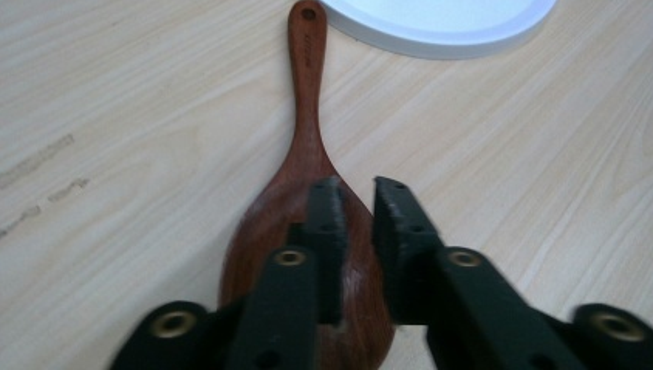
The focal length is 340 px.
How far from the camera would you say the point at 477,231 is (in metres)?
0.172

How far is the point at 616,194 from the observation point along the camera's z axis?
0.188 meters

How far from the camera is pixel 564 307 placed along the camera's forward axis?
162mm

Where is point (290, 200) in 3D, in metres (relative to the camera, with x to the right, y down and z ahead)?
(-0.017, 0.007, 0.161)

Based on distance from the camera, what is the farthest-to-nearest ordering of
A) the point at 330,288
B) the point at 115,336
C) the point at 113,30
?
the point at 113,30, the point at 115,336, the point at 330,288

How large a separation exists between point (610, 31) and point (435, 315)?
0.914 ft

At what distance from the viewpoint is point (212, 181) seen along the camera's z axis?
169 mm

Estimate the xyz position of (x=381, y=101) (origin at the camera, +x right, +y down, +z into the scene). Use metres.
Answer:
(0.032, -0.049, 0.197)

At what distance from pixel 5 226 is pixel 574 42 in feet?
1.139

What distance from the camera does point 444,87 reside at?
0.672ft

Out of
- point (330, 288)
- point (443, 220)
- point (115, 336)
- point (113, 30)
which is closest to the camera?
point (330, 288)

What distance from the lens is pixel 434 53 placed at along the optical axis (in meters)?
0.208

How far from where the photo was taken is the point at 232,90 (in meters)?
0.190

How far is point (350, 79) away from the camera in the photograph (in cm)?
20.1

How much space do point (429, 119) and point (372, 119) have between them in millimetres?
34

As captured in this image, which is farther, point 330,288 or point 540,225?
point 540,225

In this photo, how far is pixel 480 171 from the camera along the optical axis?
0.608 feet

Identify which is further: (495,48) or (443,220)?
(495,48)

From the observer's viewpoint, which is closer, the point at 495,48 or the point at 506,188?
the point at 506,188

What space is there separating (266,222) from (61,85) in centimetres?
13.9

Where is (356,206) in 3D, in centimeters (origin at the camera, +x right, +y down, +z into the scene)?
(1.4, 1.0, 16.0)

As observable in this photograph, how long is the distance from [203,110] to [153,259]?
0.081 m

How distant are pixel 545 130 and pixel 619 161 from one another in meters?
0.046
